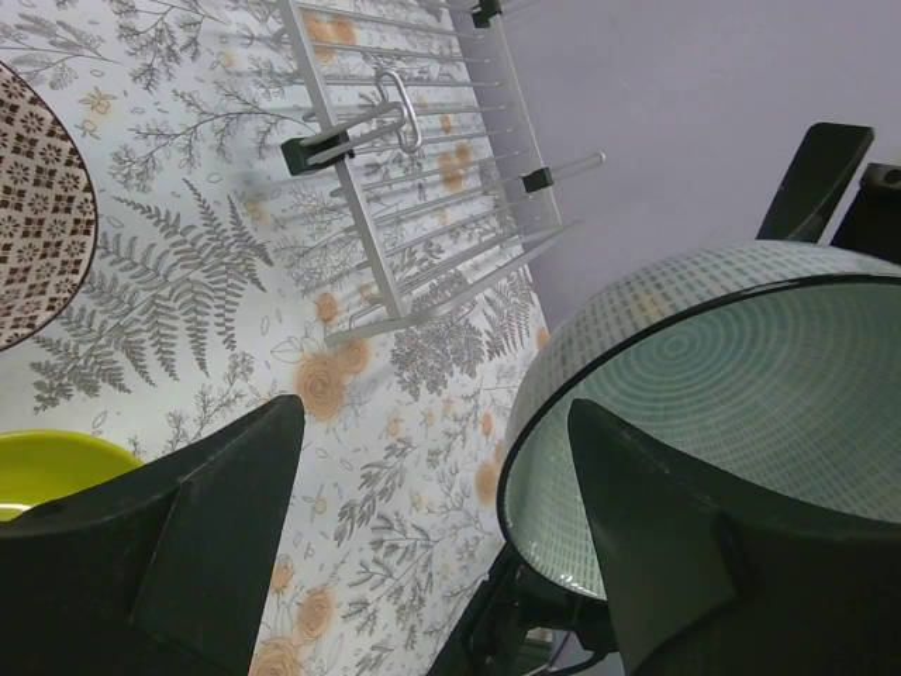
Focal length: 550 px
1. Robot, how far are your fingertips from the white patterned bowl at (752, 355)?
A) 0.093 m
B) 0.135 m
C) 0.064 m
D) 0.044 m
A) 0.093 m
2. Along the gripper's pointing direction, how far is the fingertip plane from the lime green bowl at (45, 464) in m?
0.015 m
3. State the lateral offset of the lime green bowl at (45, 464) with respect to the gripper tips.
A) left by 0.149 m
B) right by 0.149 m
A) left by 0.149 m
